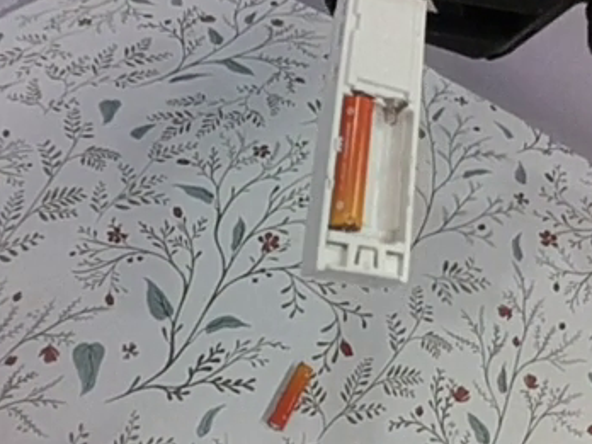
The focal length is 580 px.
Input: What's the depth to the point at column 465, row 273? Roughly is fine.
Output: 0.42m
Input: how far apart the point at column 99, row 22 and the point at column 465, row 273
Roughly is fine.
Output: 0.42m
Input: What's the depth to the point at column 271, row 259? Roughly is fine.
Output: 0.40m
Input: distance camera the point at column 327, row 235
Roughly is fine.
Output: 0.17m
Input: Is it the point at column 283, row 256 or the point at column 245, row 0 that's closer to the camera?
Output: The point at column 283, row 256
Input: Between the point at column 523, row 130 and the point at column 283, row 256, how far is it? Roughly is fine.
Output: 0.31m
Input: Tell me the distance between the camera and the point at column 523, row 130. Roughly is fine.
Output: 0.55m
